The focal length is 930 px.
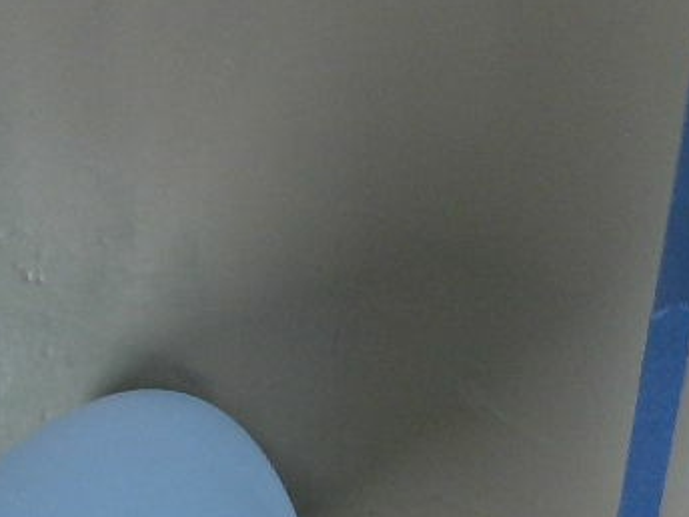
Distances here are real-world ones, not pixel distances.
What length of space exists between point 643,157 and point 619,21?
29 mm

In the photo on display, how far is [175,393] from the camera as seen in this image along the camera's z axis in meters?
0.21

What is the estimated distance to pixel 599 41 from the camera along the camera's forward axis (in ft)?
0.65

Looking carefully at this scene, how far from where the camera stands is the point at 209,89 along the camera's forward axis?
0.20 meters

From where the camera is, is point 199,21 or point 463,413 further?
point 463,413

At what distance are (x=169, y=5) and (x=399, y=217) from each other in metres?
0.07

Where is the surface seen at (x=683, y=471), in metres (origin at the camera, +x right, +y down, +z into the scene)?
(0.079, 0.050, 0.221)

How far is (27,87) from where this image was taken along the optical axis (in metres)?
0.19

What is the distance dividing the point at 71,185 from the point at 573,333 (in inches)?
4.55

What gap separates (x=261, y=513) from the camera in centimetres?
16.8

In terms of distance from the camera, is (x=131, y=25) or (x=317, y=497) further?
(x=317, y=497)

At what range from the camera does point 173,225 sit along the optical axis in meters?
0.20

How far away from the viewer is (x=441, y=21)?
19.6 cm

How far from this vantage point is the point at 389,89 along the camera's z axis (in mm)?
198

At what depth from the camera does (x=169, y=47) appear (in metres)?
0.19

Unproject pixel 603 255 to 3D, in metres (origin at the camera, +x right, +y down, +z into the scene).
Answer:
(0.056, 0.000, 0.209)

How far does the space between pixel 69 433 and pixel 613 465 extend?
12.6 cm

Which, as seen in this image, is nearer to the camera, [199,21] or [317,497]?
[199,21]

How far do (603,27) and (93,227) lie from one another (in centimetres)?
11.4

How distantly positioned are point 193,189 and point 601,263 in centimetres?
9.1

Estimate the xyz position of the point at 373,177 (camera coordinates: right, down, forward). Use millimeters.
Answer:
(6, -17, 202)
